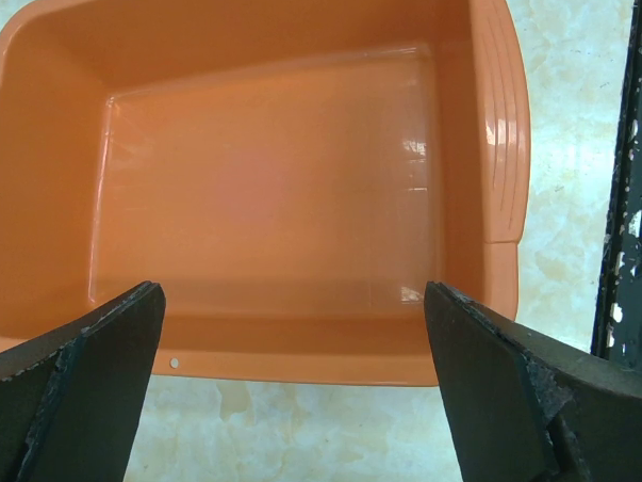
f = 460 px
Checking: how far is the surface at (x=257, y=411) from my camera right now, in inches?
14.2 inches.
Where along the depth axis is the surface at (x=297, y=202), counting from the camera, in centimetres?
37.7 centimetres or so.
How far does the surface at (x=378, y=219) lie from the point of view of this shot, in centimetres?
I'd say 35.8 centimetres.
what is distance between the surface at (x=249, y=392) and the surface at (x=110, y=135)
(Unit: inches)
Around 11.1 inches, point to point.
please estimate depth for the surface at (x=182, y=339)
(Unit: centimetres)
Maybe 29.9 centimetres.
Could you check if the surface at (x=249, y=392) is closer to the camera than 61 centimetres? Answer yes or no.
Yes
